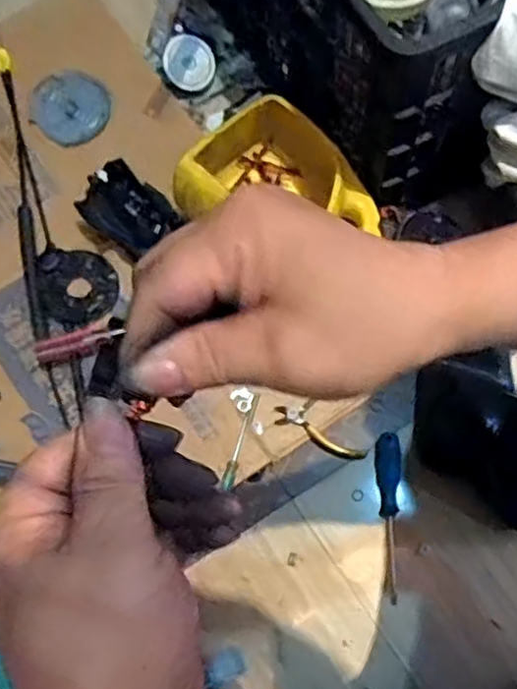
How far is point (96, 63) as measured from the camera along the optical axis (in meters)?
0.938

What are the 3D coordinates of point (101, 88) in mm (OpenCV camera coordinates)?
(-189, -317, 939)

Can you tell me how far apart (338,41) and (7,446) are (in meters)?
0.577

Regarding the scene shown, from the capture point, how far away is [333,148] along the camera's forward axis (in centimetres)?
81.7

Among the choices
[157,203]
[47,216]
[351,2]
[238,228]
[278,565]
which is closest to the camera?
[238,228]

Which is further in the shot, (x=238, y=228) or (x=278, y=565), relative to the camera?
(x=278, y=565)

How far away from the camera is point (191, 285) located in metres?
0.226

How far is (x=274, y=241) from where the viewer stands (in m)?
0.216

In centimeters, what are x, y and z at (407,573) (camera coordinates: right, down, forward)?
(17.3, 26.8, 67.8)

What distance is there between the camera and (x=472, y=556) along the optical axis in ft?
2.229

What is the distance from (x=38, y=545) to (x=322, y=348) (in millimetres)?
111

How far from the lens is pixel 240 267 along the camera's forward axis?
22.0cm

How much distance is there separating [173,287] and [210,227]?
0.078 ft

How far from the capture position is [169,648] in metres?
0.195

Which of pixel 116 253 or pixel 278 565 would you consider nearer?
pixel 278 565

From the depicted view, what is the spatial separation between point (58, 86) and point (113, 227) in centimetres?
24.2

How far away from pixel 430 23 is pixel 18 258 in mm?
574

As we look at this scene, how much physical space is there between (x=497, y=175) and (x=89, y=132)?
53.1 centimetres

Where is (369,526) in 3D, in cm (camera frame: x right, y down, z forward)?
(13.1, 21.8, 70.8)

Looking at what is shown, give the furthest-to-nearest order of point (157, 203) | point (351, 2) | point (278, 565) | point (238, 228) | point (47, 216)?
point (47, 216) > point (157, 203) > point (278, 565) > point (351, 2) > point (238, 228)

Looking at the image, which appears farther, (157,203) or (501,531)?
(157,203)

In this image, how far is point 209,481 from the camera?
0.809 feet

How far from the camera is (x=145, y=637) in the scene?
18.9 cm
